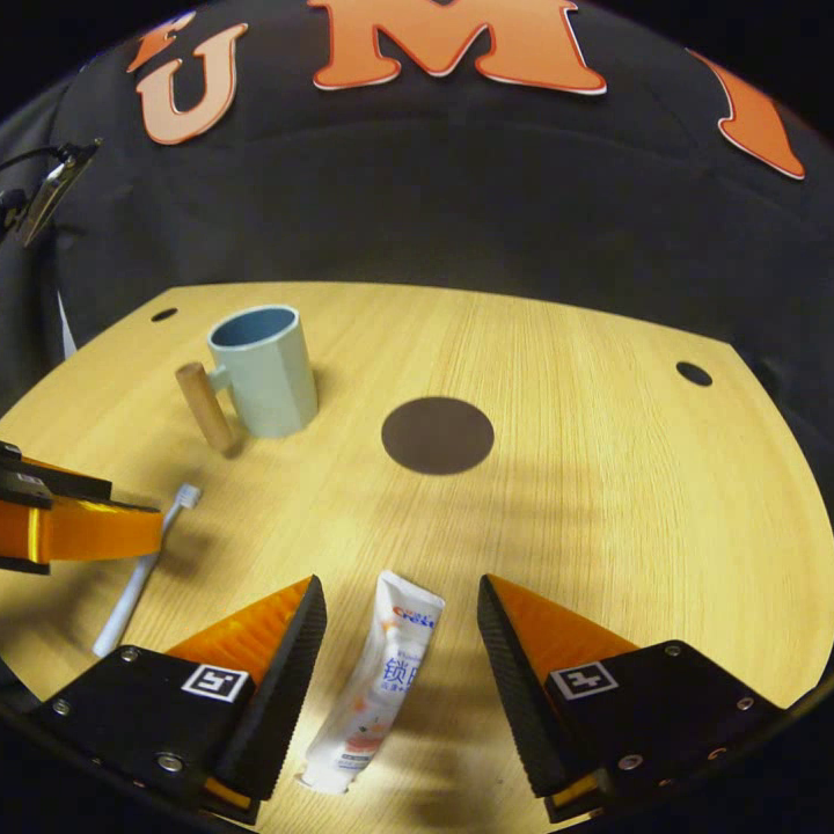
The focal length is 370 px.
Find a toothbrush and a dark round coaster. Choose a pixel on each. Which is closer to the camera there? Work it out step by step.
Toothbrush: pixel (189, 494), depth ≈ 24.3 cm
Dark round coaster: pixel (436, 426), depth ≈ 29.3 cm
Comparison: 24.3 < 29.3
Closer: toothbrush
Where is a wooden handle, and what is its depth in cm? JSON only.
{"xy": [194, 383], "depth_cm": 21.1}
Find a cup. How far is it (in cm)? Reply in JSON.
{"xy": [256, 357], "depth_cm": 23.6}
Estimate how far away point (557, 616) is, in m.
0.10
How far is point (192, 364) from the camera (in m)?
0.21
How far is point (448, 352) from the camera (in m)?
0.38
